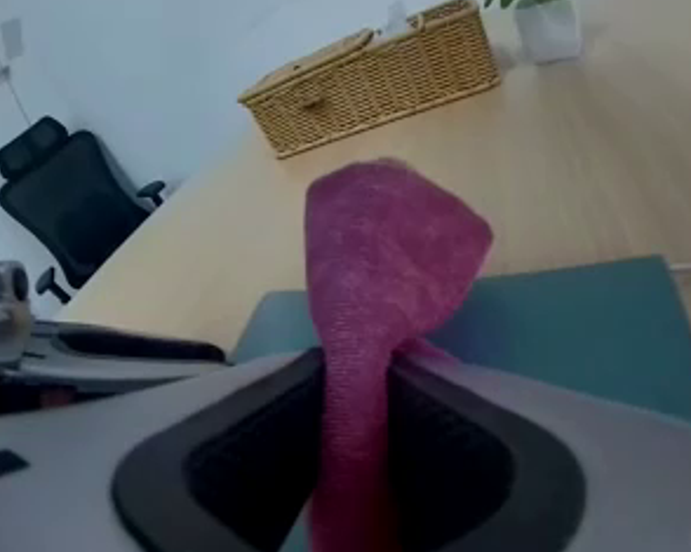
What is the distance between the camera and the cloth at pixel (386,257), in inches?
approximately 4.4 inches
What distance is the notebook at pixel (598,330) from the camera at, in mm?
approximately 124 millimetres
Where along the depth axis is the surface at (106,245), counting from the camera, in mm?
approximately 1519 millimetres
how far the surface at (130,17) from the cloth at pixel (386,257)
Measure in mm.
approximately 1410 millimetres
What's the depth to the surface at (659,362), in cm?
approximately 10.4 centimetres
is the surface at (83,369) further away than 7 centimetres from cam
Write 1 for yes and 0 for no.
1
